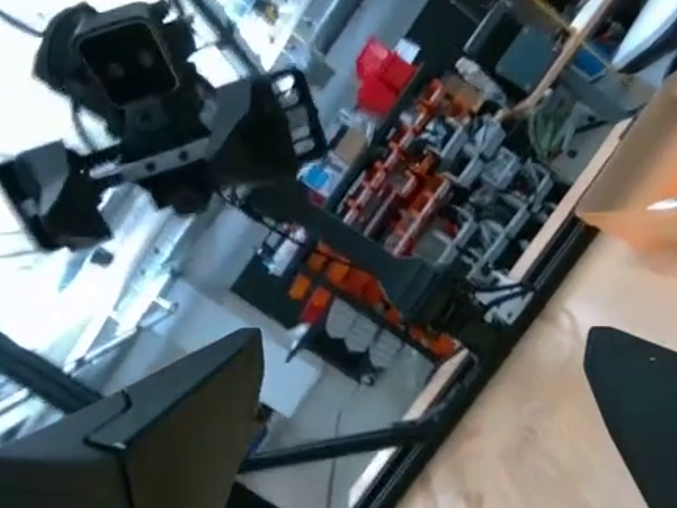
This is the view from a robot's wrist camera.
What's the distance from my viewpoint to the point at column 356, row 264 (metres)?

0.644

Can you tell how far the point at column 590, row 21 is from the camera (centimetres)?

201.6

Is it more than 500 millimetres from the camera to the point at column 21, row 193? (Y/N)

N

